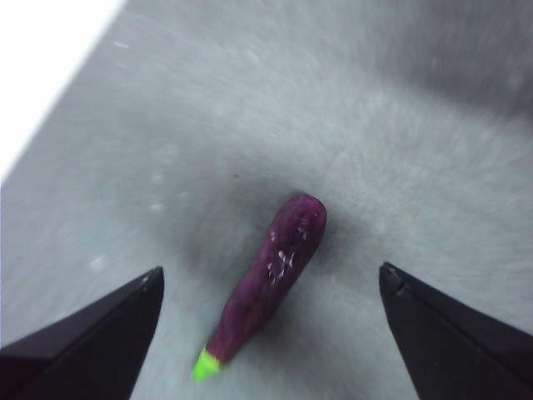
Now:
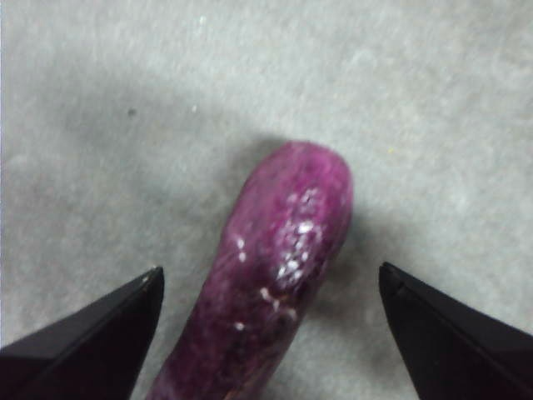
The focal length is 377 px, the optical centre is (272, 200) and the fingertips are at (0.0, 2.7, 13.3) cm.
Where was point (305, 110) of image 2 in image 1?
[314, 179]
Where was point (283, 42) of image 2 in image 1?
[308, 147]
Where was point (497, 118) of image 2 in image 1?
[401, 190]
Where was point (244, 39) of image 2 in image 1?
[290, 144]
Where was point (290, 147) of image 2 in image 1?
[300, 196]
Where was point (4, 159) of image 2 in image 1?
[176, 193]
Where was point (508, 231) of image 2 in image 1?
[400, 243]
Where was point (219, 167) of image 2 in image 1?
[272, 204]
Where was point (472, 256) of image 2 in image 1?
[383, 254]
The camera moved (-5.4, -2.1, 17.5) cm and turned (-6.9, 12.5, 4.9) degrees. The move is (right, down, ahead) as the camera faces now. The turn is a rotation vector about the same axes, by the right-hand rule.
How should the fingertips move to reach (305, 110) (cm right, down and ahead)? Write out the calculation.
Same point in image 1: (314, 179)
Lens distortion: small
Corrected for the turn = (314, 179) rotated by (6.9, -12.5, -4.9) degrees = (227, 133)
Parallax in x = 227 - 305 = -78 px
Pixels from centre = 227 - 272 = -45 px
Depth = (focal length · move right - pixels from centre · move ahead) / parallax = (377 · (-5.4) - (-45) · 17.5) / (-78) = (-2035.8 - (-787.5)) / (-78) = -1248.3 / (-78) = 16.0 cm
Right of the camera = (x - centre x) · depth / focal length = (305 - 272) · 16.0 / 377 = 1.4 cm
Down from the camera = (y - centre y) · depth / focal length = (110 - 200) · 16.0 / 377 = -3.8 cm
From the fingertips = (right, down, depth) - fingertips = (1.4, -3.8, 16.0) - (0.0, 2.7, 13.3) = (1.4, -6.5, 2.7) cm
Between the fingers? no
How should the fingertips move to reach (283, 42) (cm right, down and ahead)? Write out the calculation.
Same point in image 1: (308, 147)
Lens distortion: small
Corrected for the turn = (308, 147) rotated by (6.9, -12.5, -4.9) degrees = (218, 100)
Parallax in x = 218 - 283 = -65 px
Pixels from centre = 218 - 272 = -54 px
Depth = (focal length · move right - pixels from centre · move ahead) / parallax = (377 · (-5.4) - (-54) · 17.5) / (-65) = (-2035.8 - (-945)) / (-65) = -1090.8 / (-65) = 16.8 cm
Right of the camera = (x - centre x) · depth / focal length = (283 - 272) · 16.8 / 377 = 0.5 cm
Down from the camera = (y - centre y) · depth / focal length = (42 - 200) · 16.8 / 377 = -7.0 cm
From the fingertips = (right, down, depth) - fingertips = (0.5, -7.0, 16.8) - (0.0, 2.7, 13.3) = (0.5, -9.7, 3.5) cm
Between the fingers? no
